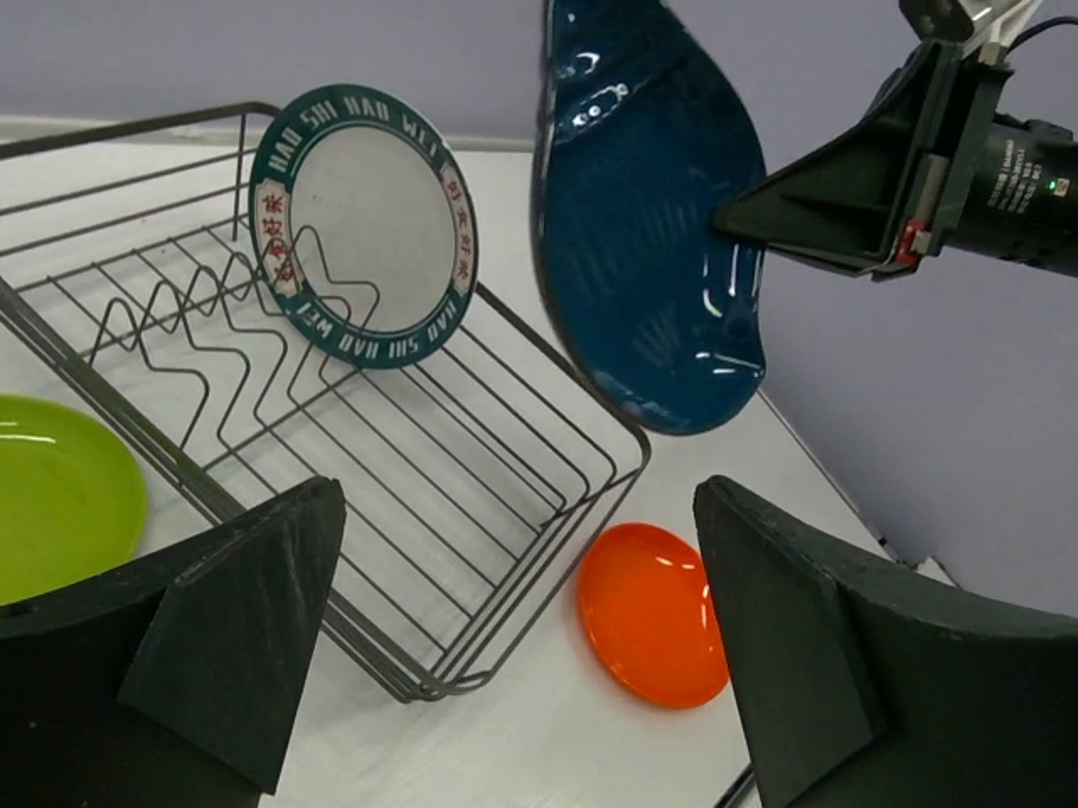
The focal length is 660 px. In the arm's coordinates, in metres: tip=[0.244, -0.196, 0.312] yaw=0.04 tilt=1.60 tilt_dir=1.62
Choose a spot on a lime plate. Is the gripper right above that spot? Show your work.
Lime plate: at (73, 487)
Going straight down, the gripper lands at: (280, 772)
Gap right in the image ≈ -0.152 m
Gap up in the image ≈ 0.132 m
Image right, in the arm's axes = (cos(yaw), sin(yaw)) = (cos(0.04), sin(0.04)) = (0.999, 0.040)
Image up, in the arm's axes = (-sin(yaw), cos(yaw)) = (-0.040, 0.999)
Move = gap right · image right + gap up · image up = -0.152 · (0.999, 0.040) + 0.132 · (-0.040, 0.999) = (-0.157, 0.126) m
Goal = tip + move = (0.244, -0.196) + (-0.157, 0.126) = (0.087, -0.070) m
Distance to move = √((-0.157)² + 0.126²) = 0.201 m
Lined up (within 0.02 m)? 0.201 ≥ 0.02, so no
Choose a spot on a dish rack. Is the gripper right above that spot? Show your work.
Dish rack: at (480, 467)
Going straight down, the gripper lands at: (280, 772)
Gap right in the image ≈ 0.101 m
Gap up in the image ≈ 0.233 m
Image right, in the arm's axes = (cos(yaw), sin(yaw)) = (cos(0.04), sin(0.04)) = (0.999, 0.040)
Image up, in the arm's axes = (-sin(yaw), cos(yaw)) = (-0.040, 0.999)
Move = gap right · image right + gap up · image up = 0.101 · (0.999, 0.040) + 0.233 · (-0.040, 0.999) = (0.092, 0.237) m
Goal = tip + move = (0.244, -0.196) + (0.092, 0.237) = (0.336, 0.041) m
Distance to move = √(0.092² + 0.237²) = 0.254 m
Lined up (within 0.02 m)? 0.254 ≥ 0.02, so no
